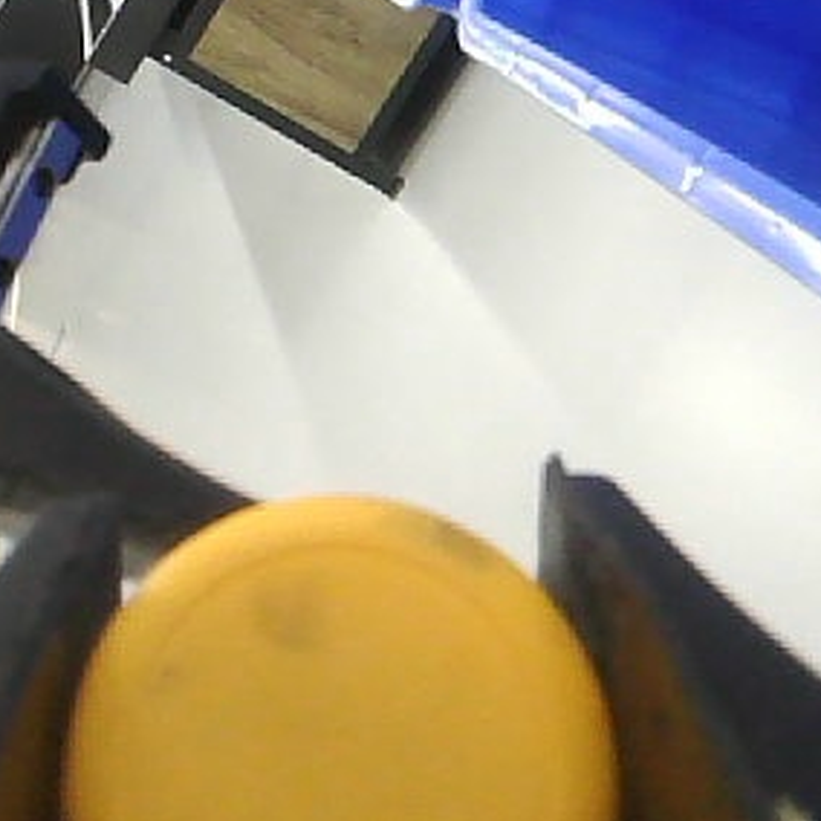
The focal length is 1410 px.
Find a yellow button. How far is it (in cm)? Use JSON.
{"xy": [342, 721], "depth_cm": 9.3}
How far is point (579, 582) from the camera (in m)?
0.100
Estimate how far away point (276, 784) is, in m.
0.091
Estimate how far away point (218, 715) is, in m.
0.093
